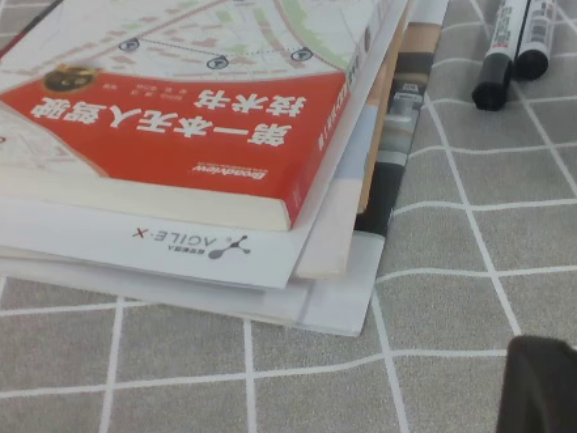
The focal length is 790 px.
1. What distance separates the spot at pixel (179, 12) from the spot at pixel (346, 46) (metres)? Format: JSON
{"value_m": 0.099}
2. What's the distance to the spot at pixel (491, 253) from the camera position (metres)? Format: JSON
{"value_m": 0.319}
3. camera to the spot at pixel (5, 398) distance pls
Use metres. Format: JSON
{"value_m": 0.275}
